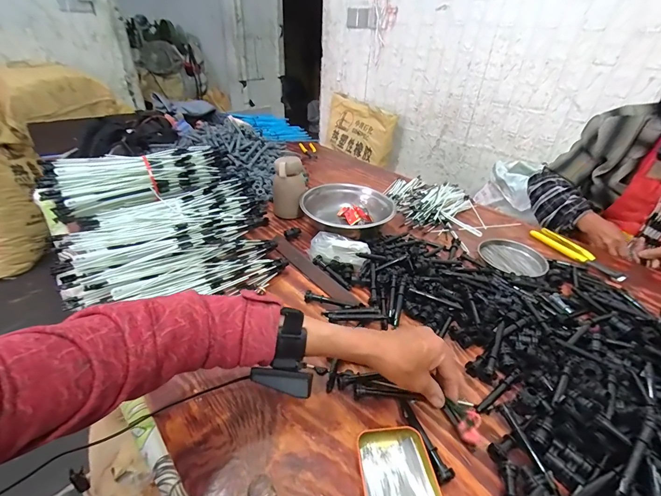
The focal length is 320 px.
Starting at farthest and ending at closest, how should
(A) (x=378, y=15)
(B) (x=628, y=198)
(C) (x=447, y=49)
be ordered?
(A) (x=378, y=15) → (C) (x=447, y=49) → (B) (x=628, y=198)

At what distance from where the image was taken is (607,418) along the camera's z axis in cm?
36.9

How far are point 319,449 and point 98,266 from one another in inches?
17.50

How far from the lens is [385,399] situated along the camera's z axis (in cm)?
42.2

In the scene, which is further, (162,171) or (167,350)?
(162,171)

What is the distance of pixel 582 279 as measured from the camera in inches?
25.14

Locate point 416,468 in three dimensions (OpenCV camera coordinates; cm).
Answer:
(9.4, 24.1, 34.9)

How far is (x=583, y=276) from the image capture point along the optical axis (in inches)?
25.73

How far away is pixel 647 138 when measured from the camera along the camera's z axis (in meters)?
0.892

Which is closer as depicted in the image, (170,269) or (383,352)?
(383,352)

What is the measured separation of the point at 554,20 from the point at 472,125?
528mm

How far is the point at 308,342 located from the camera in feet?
1.166

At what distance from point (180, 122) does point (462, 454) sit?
4.432 ft

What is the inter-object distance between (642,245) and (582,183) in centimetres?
25.1

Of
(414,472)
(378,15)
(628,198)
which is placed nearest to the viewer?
(414,472)

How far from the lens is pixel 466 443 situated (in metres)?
0.379

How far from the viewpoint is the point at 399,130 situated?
219.8cm

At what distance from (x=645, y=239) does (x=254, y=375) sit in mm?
1155

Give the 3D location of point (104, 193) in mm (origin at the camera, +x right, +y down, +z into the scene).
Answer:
(-432, -104, 611)

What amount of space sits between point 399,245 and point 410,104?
1681 millimetres

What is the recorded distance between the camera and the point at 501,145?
1.695 meters

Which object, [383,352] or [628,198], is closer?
[383,352]

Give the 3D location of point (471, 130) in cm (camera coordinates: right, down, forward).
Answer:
(78.9, -66.1, 178.8)
